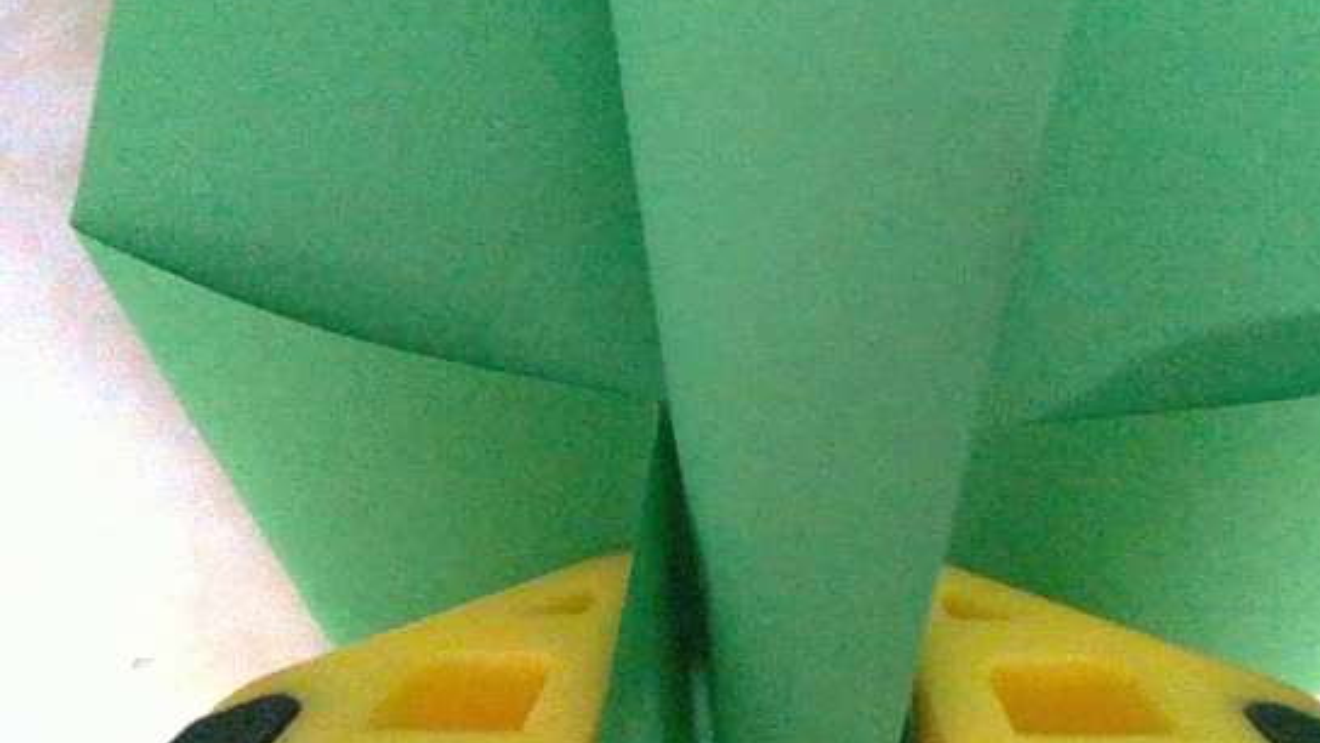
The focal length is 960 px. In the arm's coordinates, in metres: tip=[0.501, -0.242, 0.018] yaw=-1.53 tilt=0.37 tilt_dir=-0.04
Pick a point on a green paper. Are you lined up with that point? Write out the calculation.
Green paper: at (413, 486)
Spot straight below the gripper: (768, 602)
Offset right in the image ≈ -0.033 m
Offset up in the image ≈ 0.013 m
Image right, in the arm's axes = (cos(yaw), sin(yaw)) = (cos(-1.53), sin(-1.53)) = (0.041, -0.999)
Image up, in the arm's axes = (-sin(yaw), cos(yaw)) = (0.999, 0.041)
Move = offset right × image right + offset up × image up = -0.033 × (0.041, -0.999) + 0.013 × (0.999, 0.041) = (0.012, 0.034) m
Goal = tip + move = (0.501, -0.242) + (0.012, 0.034) = (0.513, -0.208) m
Length of the move = √(0.012² + 0.034²) = 0.036 m
Lined up (within 0.02 m)? 0.036 ≥ 0.02, so no
